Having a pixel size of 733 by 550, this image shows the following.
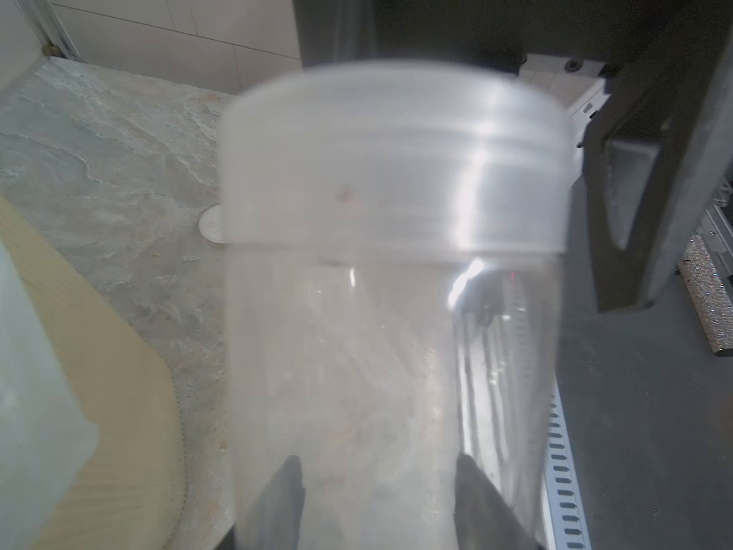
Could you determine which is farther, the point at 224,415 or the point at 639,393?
the point at 639,393

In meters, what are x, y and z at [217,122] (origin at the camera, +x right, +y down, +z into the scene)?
(-0.248, -0.238, 0.538)

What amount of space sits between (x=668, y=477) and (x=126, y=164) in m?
0.811

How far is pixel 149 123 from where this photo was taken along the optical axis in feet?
1.681

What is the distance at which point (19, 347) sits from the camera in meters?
0.098

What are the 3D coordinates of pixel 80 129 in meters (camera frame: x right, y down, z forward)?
(-0.424, -0.202, 0.486)

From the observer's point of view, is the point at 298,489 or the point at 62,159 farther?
the point at 62,159

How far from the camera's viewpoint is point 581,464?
1.113 feet

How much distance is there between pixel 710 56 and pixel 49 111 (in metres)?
0.723

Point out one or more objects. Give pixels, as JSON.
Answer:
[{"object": "jar", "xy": [380, 356]}]

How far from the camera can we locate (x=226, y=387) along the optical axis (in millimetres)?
334

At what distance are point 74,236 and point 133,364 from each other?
0.889 ft

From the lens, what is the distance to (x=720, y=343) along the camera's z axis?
44.0 cm

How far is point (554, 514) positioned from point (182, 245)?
0.527 m

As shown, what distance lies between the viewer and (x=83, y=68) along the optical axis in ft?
1.825

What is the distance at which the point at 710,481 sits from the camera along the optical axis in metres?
0.350

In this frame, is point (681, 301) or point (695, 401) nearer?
point (695, 401)

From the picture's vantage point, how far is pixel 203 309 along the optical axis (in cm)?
37.3
